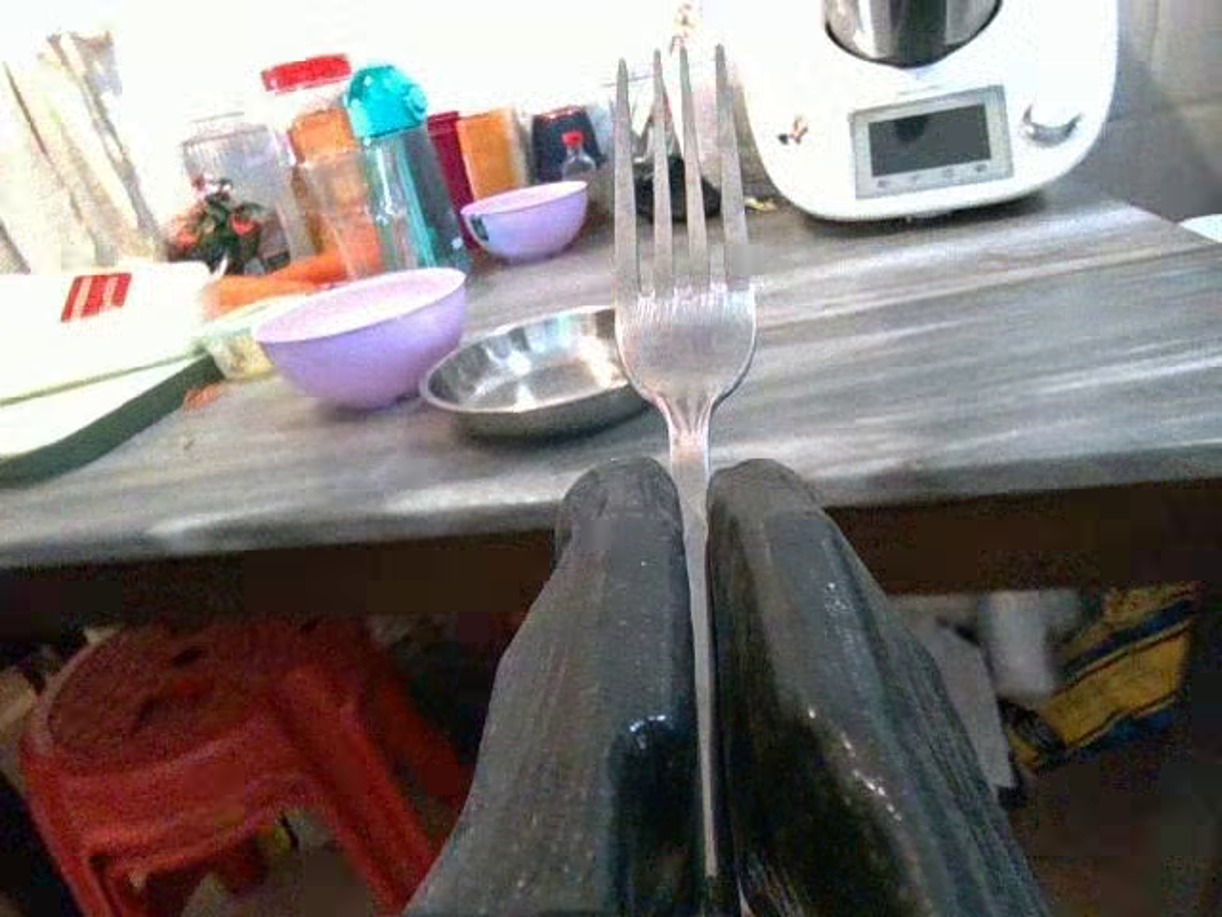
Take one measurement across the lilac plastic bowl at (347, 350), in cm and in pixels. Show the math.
Actual span ≈ 11.4 cm
Edges: (283, 372), (462, 312)
Span in the image = √((462 − 283)² + (372 − 312)²) = 189 px
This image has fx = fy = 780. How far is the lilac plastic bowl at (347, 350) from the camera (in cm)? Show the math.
Distance = focal length × actual span / span in the image = 780 × 11.4 / 189 = 47.0 cm
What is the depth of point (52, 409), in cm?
58.1
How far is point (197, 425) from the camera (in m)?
0.547
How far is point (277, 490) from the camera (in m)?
0.414
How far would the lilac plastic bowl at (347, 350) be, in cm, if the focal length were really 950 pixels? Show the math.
Distance = focal length × actual span / span in the image = 950 × 11.4 / 189 = 57.3 cm
